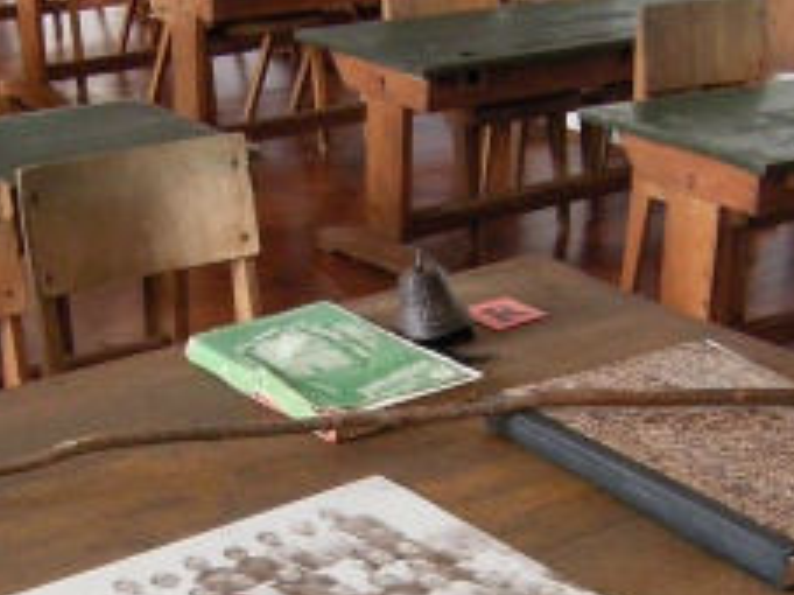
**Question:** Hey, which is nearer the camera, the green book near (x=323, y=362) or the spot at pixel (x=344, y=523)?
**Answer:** The spot at pixel (x=344, y=523).

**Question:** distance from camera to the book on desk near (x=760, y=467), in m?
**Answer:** Approximately 1.81 m.

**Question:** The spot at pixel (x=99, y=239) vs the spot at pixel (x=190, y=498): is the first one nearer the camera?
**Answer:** No.

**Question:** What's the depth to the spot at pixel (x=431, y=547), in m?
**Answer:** Approximately 1.73 m.

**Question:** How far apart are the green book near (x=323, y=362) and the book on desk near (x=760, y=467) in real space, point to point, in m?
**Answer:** Approximately 0.42 m.

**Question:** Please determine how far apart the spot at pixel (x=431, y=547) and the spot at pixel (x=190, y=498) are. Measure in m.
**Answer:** Approximately 0.20 m.

